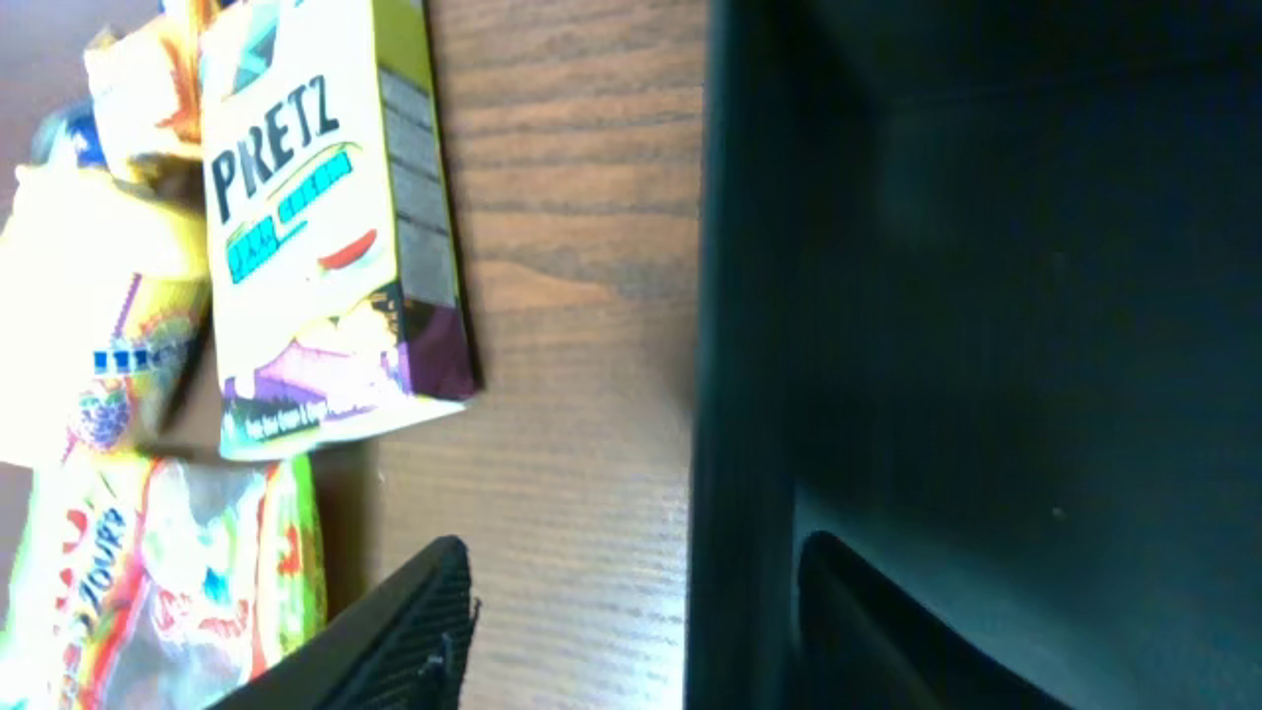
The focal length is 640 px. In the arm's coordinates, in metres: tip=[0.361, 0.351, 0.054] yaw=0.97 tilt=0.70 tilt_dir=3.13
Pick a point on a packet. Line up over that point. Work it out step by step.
Packet: pixel (340, 322)
Spot straight below the gripper: (737, 534)
Error right in the picture ≈ -0.097 m
Error up in the picture ≈ 0.053 m
Picture right, in the arm's axes = (cos(yaw), sin(yaw)) = (cos(0.97), sin(0.97)) = (0.565, 0.825)
Picture up, in the arm's axes = (-sin(yaw), cos(yaw)) = (-0.825, 0.565)
Move = error right × picture right + error up × picture up = -0.097 × (0.565, 0.825) + 0.053 × (-0.825, 0.565) = (-0.099, -0.050) m
Goal = tip + move = (0.361, 0.351) + (-0.099, -0.050) = (0.262, 0.301) m
Distance to move = √((-0.099)² + (-0.050)²) = 0.111 m
Lined up to begin with (within 0.02 m)? 0.111 ≥ 0.02, so no
